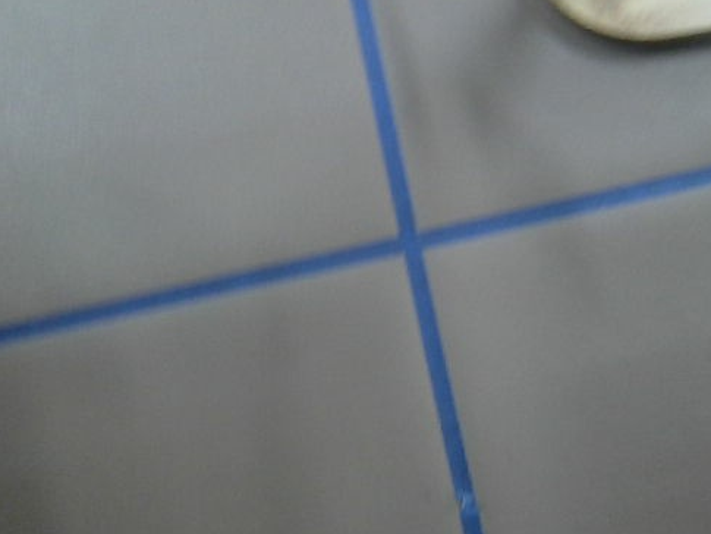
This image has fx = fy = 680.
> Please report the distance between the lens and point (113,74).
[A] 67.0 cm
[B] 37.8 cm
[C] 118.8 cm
B
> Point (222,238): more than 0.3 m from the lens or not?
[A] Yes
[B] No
A
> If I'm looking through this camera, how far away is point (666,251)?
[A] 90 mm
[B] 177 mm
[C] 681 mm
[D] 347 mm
D
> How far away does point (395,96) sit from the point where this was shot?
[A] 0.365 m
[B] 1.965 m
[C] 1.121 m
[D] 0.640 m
A
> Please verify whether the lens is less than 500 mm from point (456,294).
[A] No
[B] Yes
B
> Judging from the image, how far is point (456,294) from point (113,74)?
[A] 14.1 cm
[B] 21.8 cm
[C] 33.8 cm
B
